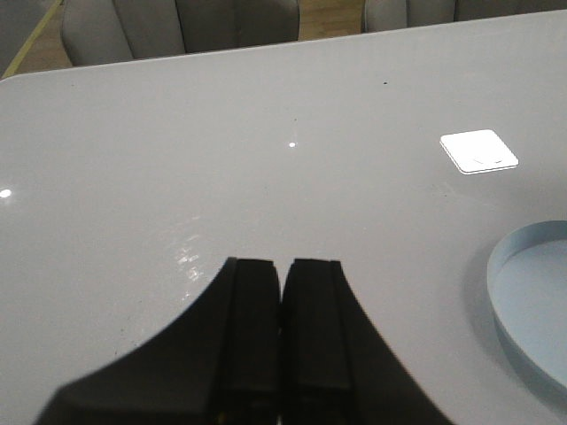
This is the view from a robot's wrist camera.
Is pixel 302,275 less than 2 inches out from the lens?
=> No
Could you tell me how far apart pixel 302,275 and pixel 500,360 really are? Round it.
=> 12 inches
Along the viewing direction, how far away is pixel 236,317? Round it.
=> 3 inches
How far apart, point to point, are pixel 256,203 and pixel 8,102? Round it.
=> 19 inches
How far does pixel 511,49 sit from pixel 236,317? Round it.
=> 31 inches
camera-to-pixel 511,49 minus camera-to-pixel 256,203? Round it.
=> 9 inches
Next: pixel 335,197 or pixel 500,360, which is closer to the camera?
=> Pixel 500,360
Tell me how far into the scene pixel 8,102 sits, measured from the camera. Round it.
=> 27 inches
